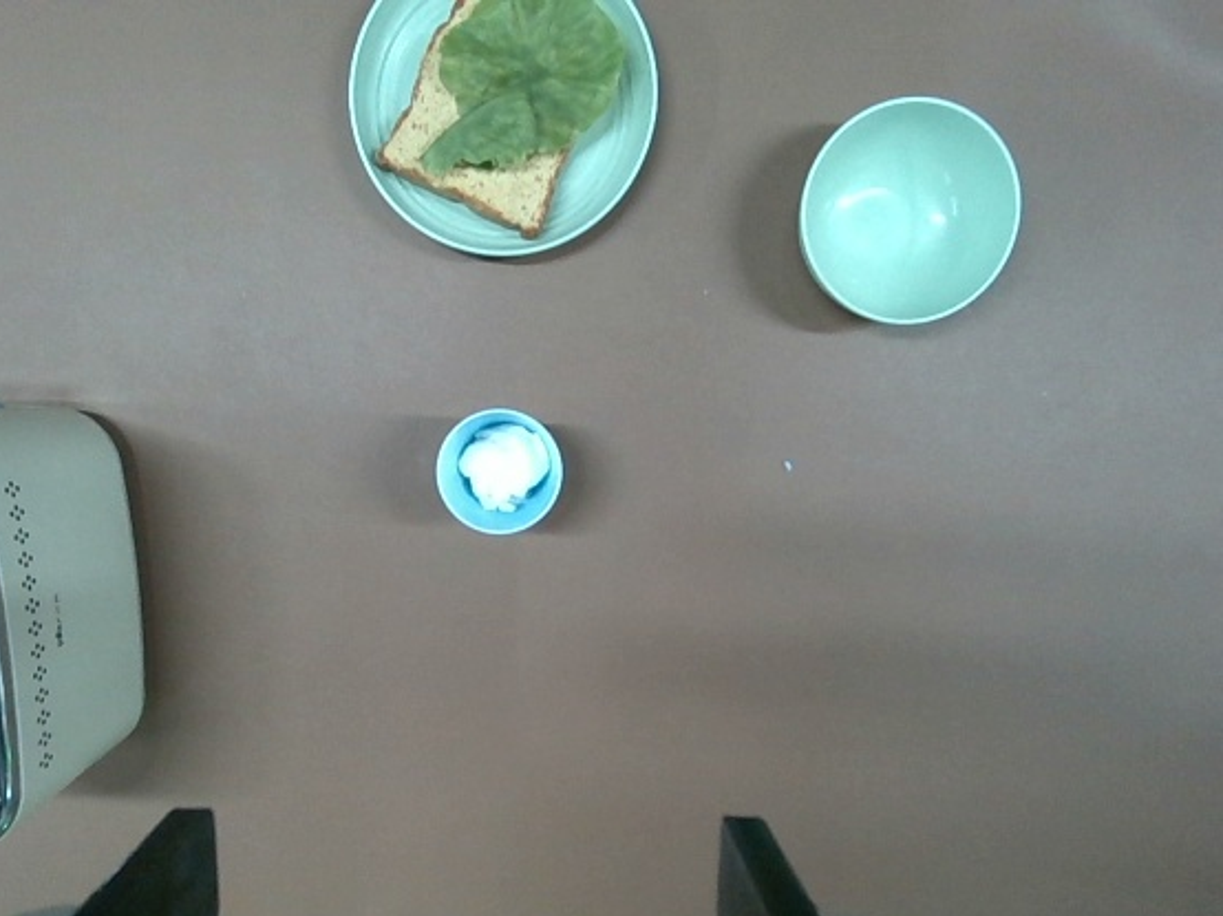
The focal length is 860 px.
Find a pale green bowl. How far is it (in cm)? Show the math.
Position in the image: (910, 199)
Opposite edges: (910, 98), (910, 323)
Apparent size = 323 - 98 = 225 px
Physical size ≈ 13.6 cm
Distance = focal length · physical size / apparent size = 860 · 13.6 / 225 = 52.0 cm
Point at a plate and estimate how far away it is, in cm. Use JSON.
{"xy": [396, 34], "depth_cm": 55.3}
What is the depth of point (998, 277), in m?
0.580
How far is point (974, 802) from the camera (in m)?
0.639
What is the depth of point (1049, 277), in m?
0.579
